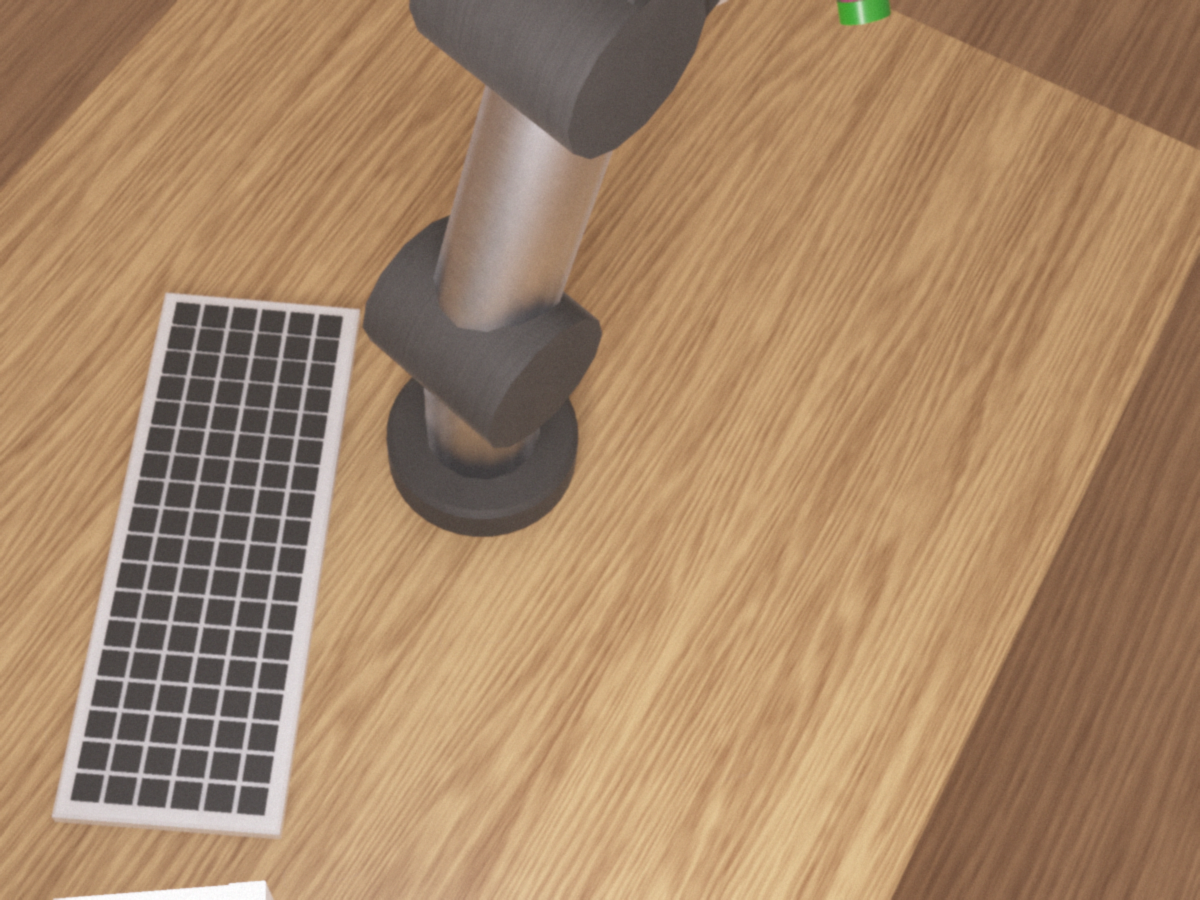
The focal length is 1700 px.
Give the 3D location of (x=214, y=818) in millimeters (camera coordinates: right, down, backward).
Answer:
(-221, 211, -973)

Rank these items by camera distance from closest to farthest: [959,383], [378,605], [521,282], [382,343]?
1. [521,282]
2. [382,343]
3. [378,605]
4. [959,383]

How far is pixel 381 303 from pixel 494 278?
0.279 ft

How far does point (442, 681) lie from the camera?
1035mm

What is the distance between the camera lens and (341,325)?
112.9 centimetres

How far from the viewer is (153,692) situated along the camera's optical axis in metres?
1.00

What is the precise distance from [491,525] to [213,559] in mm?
173

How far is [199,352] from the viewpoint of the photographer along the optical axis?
3.661 ft

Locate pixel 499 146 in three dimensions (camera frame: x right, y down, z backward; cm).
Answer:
(-5.0, -15.0, -84.1)

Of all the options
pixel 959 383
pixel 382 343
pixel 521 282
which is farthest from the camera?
pixel 959 383

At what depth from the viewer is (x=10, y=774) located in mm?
992

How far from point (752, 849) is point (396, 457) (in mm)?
324

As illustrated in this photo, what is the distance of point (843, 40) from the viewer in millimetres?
1294

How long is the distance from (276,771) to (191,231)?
0.40 m

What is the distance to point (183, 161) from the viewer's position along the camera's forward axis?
47.39 inches

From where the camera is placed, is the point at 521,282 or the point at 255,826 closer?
the point at 521,282

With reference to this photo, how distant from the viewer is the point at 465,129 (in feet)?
4.04

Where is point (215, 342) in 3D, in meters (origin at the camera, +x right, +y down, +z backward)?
(-0.253, -0.071, -1.117)

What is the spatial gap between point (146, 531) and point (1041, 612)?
1.15m

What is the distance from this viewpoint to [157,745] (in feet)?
3.25

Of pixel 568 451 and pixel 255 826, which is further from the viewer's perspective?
pixel 568 451

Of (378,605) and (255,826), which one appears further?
(378,605)

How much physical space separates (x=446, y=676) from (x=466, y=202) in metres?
0.31
